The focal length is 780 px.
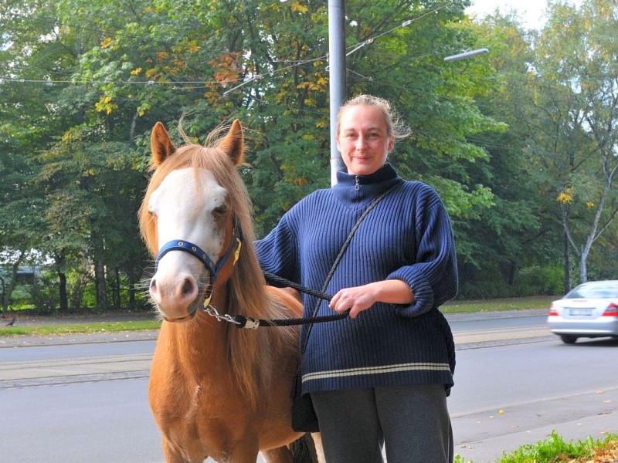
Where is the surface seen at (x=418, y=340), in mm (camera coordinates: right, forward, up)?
(420, 2986, -420)

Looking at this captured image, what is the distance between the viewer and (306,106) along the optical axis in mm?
24344

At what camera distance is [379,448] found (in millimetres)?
3061

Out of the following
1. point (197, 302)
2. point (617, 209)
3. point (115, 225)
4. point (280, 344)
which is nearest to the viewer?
point (197, 302)

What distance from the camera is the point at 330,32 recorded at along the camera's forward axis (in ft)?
29.6

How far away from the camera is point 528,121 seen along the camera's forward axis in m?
40.3

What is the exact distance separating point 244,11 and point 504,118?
2187 centimetres

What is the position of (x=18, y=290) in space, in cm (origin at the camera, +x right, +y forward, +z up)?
(-1082, 2892, -220)

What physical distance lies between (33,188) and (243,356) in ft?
85.8

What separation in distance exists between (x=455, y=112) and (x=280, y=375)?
23.6 metres

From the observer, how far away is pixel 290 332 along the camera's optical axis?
371 cm

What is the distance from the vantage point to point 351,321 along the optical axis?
303cm

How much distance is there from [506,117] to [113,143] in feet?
73.9

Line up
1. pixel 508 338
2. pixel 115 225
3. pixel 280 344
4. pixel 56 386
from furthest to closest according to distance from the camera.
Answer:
pixel 115 225 > pixel 508 338 > pixel 56 386 > pixel 280 344

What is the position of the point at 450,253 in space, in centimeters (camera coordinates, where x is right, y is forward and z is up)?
(54, 295, -8)

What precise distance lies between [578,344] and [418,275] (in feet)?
50.6

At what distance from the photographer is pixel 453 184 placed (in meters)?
26.8

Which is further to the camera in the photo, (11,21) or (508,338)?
(11,21)

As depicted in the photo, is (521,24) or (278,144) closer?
(278,144)

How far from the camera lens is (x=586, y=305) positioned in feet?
56.1

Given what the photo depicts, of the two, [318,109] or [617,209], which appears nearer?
[318,109]

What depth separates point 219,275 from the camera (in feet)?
9.68

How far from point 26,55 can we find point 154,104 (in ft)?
27.7
